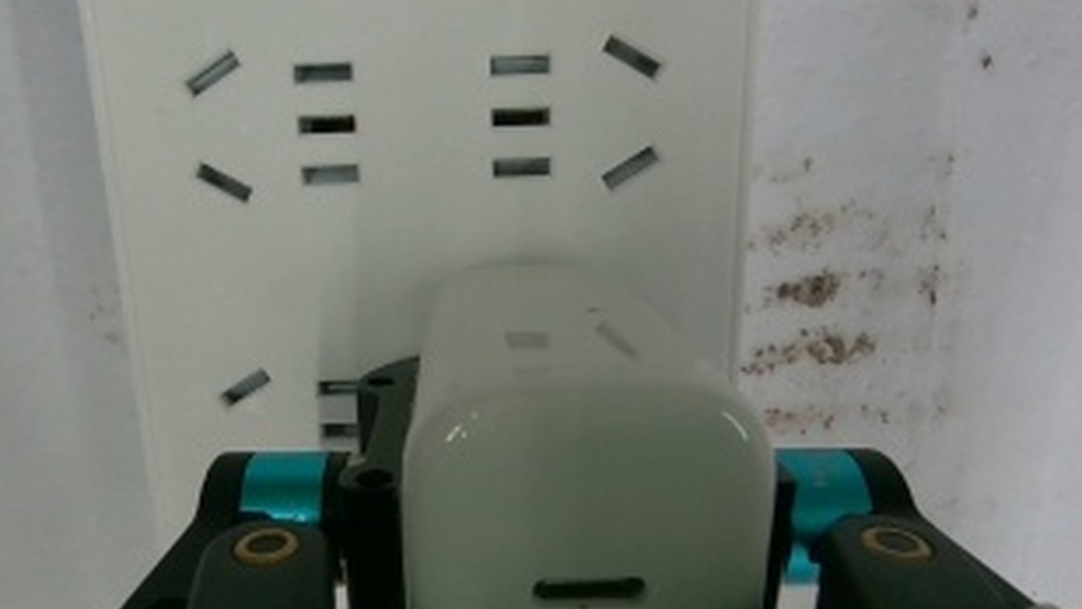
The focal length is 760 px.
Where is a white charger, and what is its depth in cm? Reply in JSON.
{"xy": [593, 460], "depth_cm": 5.7}
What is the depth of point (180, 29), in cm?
9.6
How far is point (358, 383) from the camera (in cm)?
10.7
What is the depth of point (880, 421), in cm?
13.8
